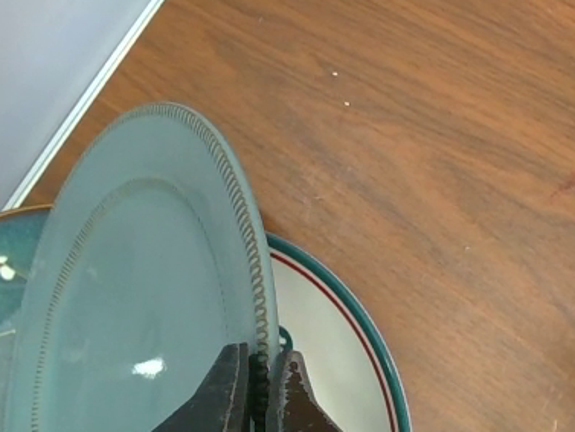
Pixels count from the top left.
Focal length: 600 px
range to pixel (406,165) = 0.310 m
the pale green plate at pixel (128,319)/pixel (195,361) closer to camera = Pixel (195,361)
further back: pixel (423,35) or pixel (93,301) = Pixel (423,35)
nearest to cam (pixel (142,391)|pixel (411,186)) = Pixel (142,391)
